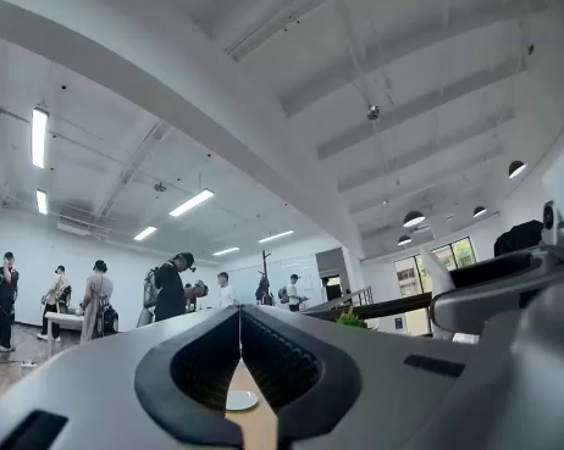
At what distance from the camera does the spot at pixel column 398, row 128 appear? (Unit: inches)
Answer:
133.8 in
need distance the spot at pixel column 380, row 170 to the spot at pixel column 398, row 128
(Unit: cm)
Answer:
138.2 cm
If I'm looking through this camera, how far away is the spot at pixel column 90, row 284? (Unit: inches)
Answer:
61.9 in
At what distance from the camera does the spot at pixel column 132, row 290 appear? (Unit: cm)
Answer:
477.7 cm
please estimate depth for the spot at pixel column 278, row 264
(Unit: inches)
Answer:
269.6 in
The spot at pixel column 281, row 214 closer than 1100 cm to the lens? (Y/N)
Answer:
Y
